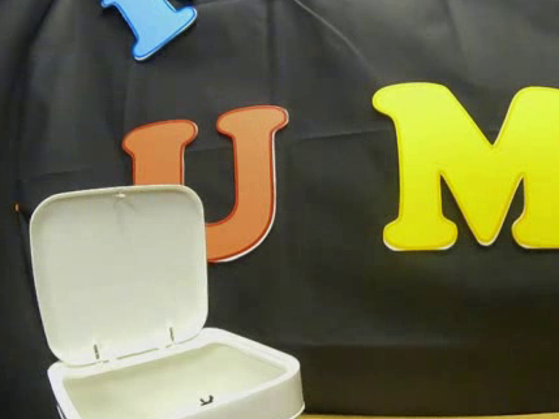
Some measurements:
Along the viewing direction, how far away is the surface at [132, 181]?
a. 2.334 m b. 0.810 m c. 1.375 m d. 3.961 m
b. 0.810 m

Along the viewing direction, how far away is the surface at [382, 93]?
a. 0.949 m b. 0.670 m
b. 0.670 m

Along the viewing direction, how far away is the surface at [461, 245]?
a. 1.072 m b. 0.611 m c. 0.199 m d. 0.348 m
b. 0.611 m

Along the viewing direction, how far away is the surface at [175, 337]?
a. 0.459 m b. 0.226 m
a. 0.459 m

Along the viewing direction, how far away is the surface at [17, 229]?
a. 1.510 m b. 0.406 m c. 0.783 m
c. 0.783 m

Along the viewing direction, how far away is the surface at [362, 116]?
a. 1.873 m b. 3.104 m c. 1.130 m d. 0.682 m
d. 0.682 m

